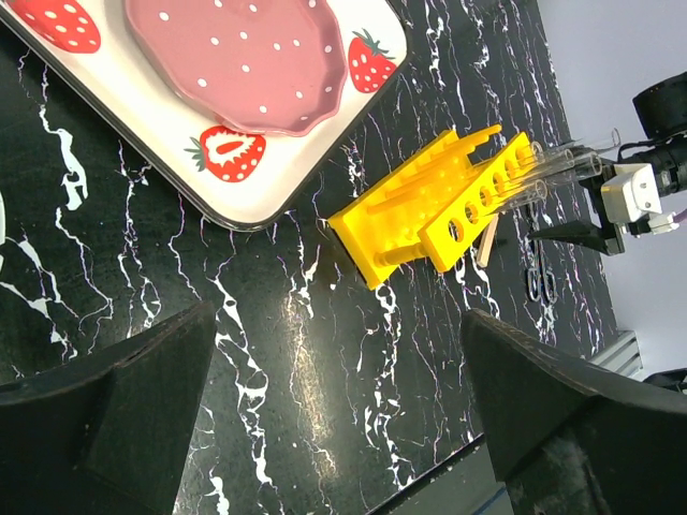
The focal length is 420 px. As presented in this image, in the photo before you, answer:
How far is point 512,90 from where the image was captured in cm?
66.5

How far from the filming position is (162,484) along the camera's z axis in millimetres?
104

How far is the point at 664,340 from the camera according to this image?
781 millimetres

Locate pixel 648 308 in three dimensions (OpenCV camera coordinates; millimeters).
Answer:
(581, 90, 791)

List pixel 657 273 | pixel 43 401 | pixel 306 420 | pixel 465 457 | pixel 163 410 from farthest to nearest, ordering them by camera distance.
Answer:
pixel 657 273, pixel 465 457, pixel 306 420, pixel 163 410, pixel 43 401

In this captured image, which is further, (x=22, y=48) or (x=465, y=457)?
(x=465, y=457)

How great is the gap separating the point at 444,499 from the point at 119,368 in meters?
0.416

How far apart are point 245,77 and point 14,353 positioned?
249mm

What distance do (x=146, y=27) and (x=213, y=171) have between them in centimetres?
10.7

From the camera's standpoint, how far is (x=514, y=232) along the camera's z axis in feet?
1.933

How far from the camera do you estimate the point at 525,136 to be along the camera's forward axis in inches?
18.11

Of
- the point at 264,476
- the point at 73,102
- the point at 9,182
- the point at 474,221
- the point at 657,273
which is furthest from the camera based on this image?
the point at 657,273

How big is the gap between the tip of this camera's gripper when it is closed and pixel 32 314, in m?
0.197

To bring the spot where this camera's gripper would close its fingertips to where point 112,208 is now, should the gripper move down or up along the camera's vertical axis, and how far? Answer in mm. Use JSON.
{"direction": "up", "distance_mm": 54}

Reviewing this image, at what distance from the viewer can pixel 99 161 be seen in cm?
27.2

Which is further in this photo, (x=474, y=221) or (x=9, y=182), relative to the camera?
(x=474, y=221)

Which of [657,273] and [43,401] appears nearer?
[43,401]

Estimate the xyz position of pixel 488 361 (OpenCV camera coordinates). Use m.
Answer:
(0.042, 0.029, 0.123)

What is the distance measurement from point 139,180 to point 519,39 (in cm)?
70.1

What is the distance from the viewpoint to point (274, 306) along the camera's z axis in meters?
0.334

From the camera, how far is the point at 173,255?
291 mm

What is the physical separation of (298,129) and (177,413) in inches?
11.36

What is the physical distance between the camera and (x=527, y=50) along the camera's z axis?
0.731 metres

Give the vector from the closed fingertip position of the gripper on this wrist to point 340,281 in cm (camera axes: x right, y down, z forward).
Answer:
(-0.2, -0.1, 23.1)

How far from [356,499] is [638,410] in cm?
34.1

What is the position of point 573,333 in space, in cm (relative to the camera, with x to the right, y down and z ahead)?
(36.0, 11.3, 65.3)

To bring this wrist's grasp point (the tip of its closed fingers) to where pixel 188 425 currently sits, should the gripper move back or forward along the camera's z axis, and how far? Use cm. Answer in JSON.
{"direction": "back", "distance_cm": 2.7}
